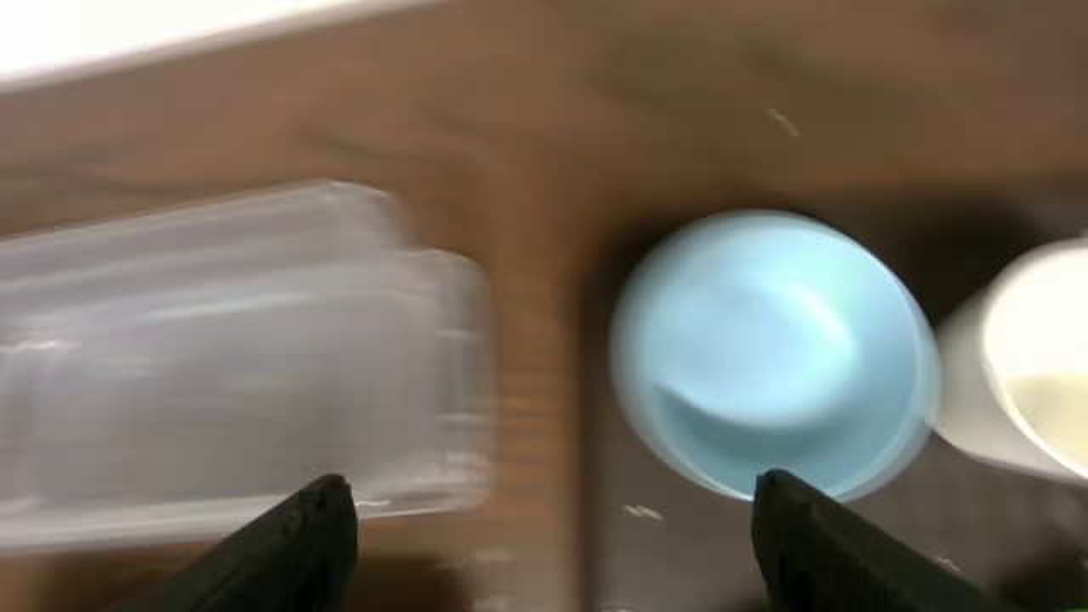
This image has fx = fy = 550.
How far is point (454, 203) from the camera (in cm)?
35.5
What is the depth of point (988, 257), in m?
0.28
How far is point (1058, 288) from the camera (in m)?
0.20
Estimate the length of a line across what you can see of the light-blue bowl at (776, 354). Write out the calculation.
True span ≈ 14.7 cm
Opposite edges: (612, 355), (935, 355)
Apparent span = 935 - 612 = 323 px
